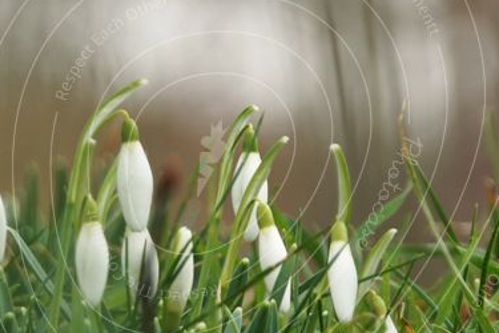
<question>Could you tell me the width of the drooping white blossom located at (133, 179)?</question>
<answer>~8 mm</answer>
<question>How far is the drooping white blossom located at (133, 179) from where the picture was taken?</question>
<answer>~301 mm</answer>
<question>From end to end, how long is the drooping white blossom located at (133, 179)?</question>
<answer>~25 mm</answer>
